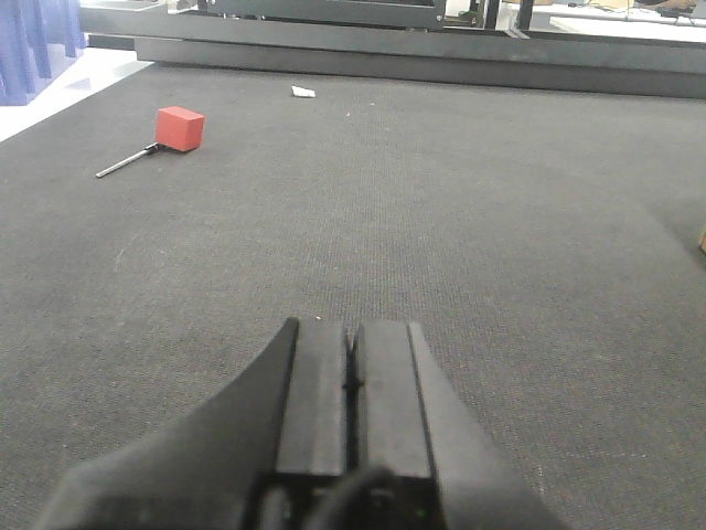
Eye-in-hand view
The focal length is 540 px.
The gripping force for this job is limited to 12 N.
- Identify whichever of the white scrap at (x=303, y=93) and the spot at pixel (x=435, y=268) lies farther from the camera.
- That would be the white scrap at (x=303, y=93).
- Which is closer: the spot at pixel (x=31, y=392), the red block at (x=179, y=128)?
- That's the spot at pixel (x=31, y=392).
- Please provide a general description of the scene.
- A wide, flat work surface stretches away from the camera, with the gripper's jaws visible at the bottom of the view. A red block and a thin metallic rod lie towards the left, and a small white piece lies near the far edge. A long metal bar runs across the background, and a translucent bluish object stands at the upper left.
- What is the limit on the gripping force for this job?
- 12 N.
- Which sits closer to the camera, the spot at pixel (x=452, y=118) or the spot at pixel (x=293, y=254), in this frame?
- The spot at pixel (x=293, y=254), it seems.
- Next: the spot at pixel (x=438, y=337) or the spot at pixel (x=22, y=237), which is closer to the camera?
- The spot at pixel (x=438, y=337), it seems.
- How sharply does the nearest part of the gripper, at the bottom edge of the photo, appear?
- It appears blurred.
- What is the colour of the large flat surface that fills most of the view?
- Dark grey.
